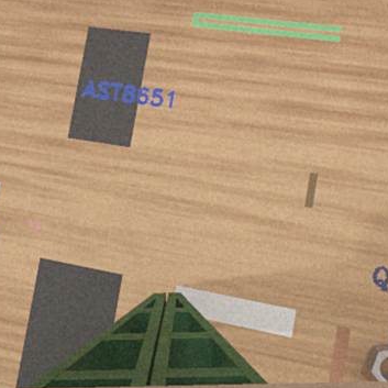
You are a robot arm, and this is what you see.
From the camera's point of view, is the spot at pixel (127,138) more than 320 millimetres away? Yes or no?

No.

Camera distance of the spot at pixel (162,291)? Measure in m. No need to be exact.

0.15 metres.

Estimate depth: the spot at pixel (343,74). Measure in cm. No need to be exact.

14 centimetres.

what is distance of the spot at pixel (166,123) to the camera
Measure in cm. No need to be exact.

15 centimetres.

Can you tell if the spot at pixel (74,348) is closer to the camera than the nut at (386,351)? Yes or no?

No.

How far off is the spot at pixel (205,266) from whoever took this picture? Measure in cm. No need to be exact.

14 centimetres.

